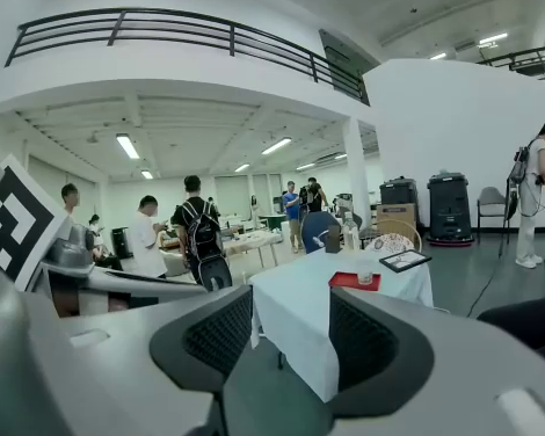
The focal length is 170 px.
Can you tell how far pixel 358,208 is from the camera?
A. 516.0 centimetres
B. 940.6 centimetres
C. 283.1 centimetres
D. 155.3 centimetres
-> C.
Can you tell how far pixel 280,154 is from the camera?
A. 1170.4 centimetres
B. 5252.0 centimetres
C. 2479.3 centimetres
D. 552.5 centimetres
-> D.
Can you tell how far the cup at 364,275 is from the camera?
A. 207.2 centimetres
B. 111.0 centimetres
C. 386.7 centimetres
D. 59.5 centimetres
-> D.
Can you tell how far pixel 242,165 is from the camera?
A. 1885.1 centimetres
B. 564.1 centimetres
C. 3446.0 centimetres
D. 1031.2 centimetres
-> B.
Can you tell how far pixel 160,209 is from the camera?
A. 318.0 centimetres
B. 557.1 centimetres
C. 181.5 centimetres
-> B.
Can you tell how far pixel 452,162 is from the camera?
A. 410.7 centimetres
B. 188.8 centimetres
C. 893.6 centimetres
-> B.
